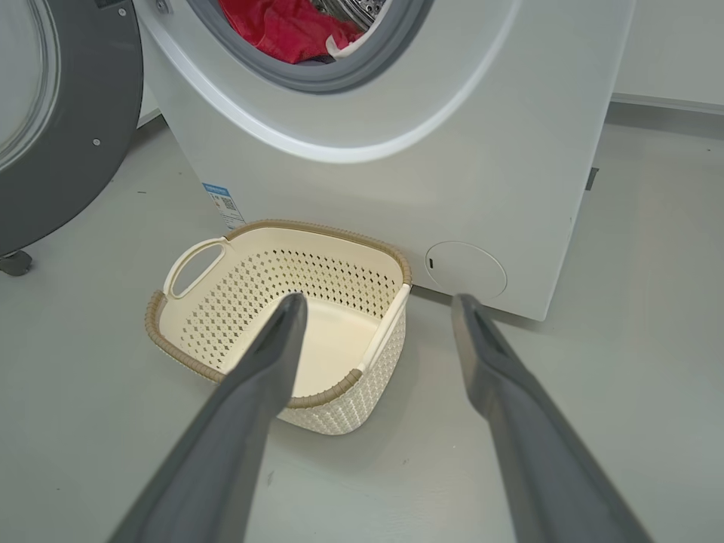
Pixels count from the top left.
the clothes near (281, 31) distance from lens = 17.8 inches
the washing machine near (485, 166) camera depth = 14.7 inches
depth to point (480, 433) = 15.8 inches
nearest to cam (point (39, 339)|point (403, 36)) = Point (403, 36)
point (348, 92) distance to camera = 16.4 inches
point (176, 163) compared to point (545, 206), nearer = Point (545, 206)
